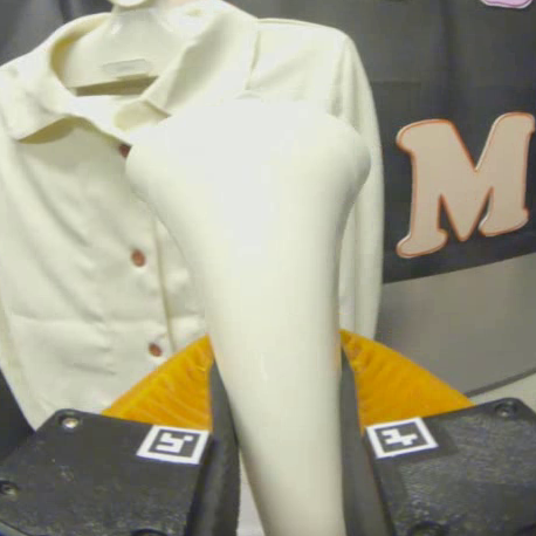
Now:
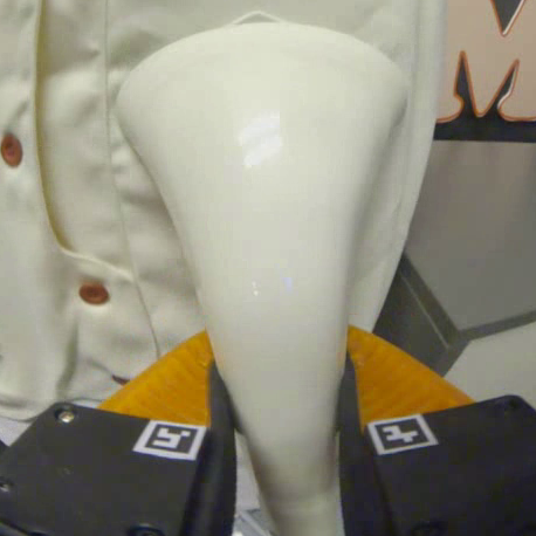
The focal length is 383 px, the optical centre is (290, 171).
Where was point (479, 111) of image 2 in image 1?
[462, 236]
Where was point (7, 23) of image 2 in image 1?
[141, 296]
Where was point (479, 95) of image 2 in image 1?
[460, 224]
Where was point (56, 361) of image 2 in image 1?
hidden
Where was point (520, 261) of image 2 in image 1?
[450, 379]
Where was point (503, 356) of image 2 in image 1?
hidden
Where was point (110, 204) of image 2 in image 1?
hidden
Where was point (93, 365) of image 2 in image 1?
hidden
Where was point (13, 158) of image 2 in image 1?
[158, 359]
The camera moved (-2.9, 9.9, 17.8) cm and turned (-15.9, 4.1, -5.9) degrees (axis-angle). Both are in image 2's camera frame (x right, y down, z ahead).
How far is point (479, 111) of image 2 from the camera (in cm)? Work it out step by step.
Match in image 1: (462, 236)
Lens distortion: too large to triangulate
Depth ~ 61.2 cm
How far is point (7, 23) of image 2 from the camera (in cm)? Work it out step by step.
Match in image 1: (141, 296)
Lens distortion: too large to triangulate
Depth ~ 12.4 cm
